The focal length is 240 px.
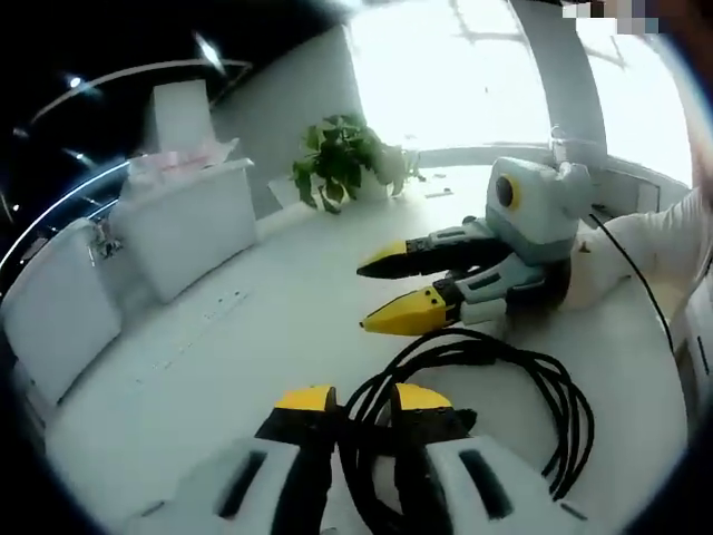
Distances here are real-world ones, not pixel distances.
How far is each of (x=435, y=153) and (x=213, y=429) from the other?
2295 mm

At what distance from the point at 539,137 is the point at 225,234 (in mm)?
2349

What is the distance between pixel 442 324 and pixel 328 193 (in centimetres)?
67.9

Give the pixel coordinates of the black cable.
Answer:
[480,391]

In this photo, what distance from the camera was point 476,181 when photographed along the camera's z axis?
2.782 feet

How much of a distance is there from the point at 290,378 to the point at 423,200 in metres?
0.61

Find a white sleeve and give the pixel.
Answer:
[656, 244]

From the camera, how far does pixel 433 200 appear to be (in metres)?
0.65

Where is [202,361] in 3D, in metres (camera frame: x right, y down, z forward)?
(-0.195, 0.108, 0.218)

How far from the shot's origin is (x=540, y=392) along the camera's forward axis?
0.12m

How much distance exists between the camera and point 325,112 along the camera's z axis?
208.1 cm

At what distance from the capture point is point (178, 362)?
8.58 inches

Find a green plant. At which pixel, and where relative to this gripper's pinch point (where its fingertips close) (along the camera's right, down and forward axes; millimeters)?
[340, 162], offset (-70, -379, 524)

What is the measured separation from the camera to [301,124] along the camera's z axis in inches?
88.70

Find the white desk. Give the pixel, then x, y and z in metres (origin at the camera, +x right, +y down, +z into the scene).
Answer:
(222,347), at (-0.174, 0.091, 0.238)

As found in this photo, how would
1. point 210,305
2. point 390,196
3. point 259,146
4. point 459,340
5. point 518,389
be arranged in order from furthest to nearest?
point 259,146 > point 390,196 > point 210,305 > point 459,340 > point 518,389

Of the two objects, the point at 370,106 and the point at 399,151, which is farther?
the point at 370,106

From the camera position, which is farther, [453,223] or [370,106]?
[370,106]

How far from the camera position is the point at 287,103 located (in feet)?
7.11

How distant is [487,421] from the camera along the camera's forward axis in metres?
0.12

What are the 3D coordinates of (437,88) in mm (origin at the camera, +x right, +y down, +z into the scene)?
(656, -1656, 1570)
